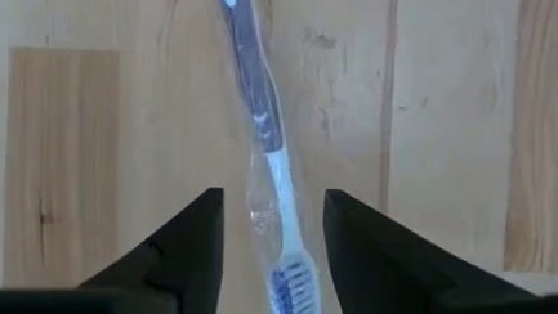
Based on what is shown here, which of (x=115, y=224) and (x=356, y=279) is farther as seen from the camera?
(x=115, y=224)

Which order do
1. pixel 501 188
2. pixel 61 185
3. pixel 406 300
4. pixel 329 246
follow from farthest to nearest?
1. pixel 501 188
2. pixel 61 185
3. pixel 329 246
4. pixel 406 300

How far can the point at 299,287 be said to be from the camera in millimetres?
150

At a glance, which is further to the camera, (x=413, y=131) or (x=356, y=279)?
(x=413, y=131)

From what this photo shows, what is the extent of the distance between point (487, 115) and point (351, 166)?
0.052 m

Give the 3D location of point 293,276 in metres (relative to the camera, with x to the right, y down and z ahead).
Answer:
(0.004, 0.041, 0.150)

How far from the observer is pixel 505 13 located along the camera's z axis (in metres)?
0.153

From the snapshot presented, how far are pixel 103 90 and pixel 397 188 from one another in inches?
4.22

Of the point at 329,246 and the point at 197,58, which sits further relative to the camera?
the point at 197,58

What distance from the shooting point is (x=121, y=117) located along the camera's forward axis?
0.452ft

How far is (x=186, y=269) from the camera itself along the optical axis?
0.211 ft

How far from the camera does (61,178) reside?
13.6cm

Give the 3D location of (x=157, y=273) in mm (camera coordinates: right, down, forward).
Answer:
(-18, 17, 62)

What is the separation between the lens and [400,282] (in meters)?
0.069

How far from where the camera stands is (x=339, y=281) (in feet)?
0.317

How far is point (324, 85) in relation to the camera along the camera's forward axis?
146mm

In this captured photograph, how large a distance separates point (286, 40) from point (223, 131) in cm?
3.8

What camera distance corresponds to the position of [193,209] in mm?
89

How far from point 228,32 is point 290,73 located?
0.025 meters

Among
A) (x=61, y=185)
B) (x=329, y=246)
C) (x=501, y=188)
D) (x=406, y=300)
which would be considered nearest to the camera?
(x=406, y=300)

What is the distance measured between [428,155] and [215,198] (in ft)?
0.286

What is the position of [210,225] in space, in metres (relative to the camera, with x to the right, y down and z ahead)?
(-0.014, 0.014, 0.083)

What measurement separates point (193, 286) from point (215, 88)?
3.39 inches
